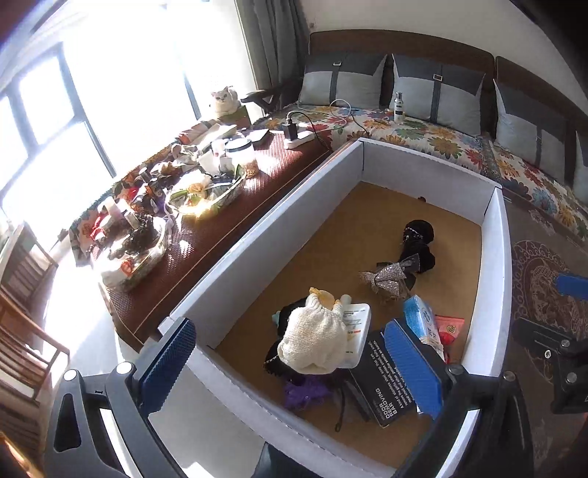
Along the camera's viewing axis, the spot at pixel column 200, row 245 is 0.534m out.
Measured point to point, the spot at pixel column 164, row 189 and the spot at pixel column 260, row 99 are 0.877m apart.
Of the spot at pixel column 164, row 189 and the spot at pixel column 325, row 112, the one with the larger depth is the spot at pixel column 325, row 112.
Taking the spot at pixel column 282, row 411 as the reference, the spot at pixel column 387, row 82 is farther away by 0.808m.
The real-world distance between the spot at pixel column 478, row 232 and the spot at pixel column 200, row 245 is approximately 0.626m.
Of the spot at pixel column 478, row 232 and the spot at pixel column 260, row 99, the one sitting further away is the spot at pixel column 260, row 99.
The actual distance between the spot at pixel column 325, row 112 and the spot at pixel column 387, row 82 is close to 0.477m.
